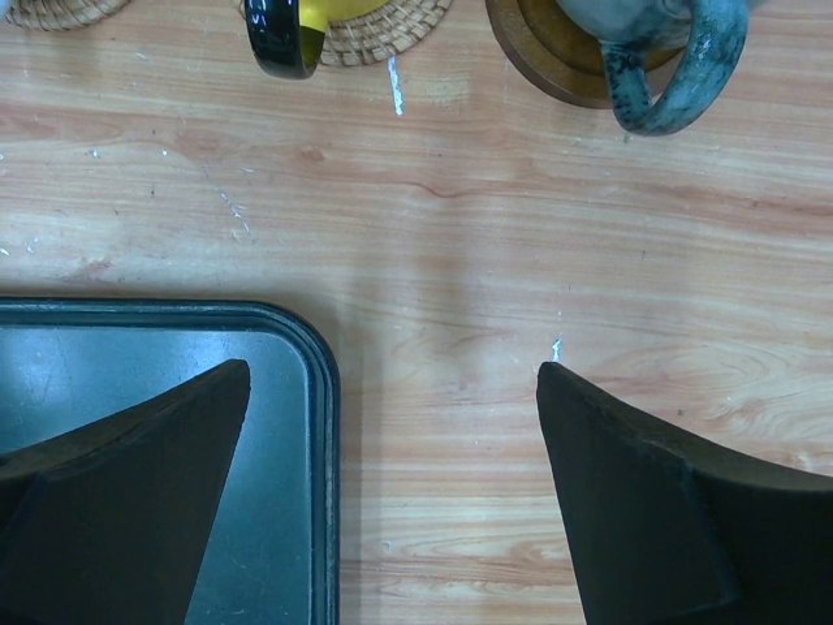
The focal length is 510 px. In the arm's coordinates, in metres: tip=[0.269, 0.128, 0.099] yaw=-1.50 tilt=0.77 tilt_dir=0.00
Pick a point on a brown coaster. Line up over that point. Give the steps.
Brown coaster: at (551, 51)
Where the gripper would land: (386, 333)
Offset right in the picture: about 0.070 m
Offset up in the picture: about 0.122 m
Picture right, in the arm's axes = (cos(yaw), sin(yaw)) = (cos(-1.50), sin(-1.50)) = (0.071, -0.997)
Picture up, in the arm's axes = (-sin(yaw), cos(yaw)) = (0.997, 0.071)
Move = offset right * picture right + offset up * picture up = 0.070 * (0.071, -0.997) + 0.122 * (0.997, 0.071) = (0.127, -0.061) m
Target = tip + move = (0.269, 0.128) + (0.127, -0.061) = (0.396, 0.067) m
Distance to move = sqrt(0.127^2 + (-0.061)^2) = 0.141 m
Lined up before the move (within 0.02 m)? 0.141 >= 0.02, so no
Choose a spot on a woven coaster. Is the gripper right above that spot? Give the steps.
Woven coaster: at (371, 38)
Where the gripper would land: (386, 333)
Offset right in the picture: about -0.006 m
Offset up in the picture: about 0.127 m
Picture right, in the arm's axes = (cos(yaw), sin(yaw)) = (cos(-1.50), sin(-1.50)) = (0.071, -0.997)
Picture up, in the arm's axes = (-sin(yaw), cos(yaw)) = (0.997, 0.071)
Move = offset right * picture right + offset up * picture up = -0.006 * (0.071, -0.997) + 0.127 * (0.997, 0.071) = (0.126, 0.015) m
Target = tip + move = (0.269, 0.128) + (0.126, 0.015) = (0.395, 0.143) m
Distance to move = sqrt(0.126^2 + 0.015^2) = 0.127 m
Lined up (within 0.02 m)? 0.127 >= 0.02, so no
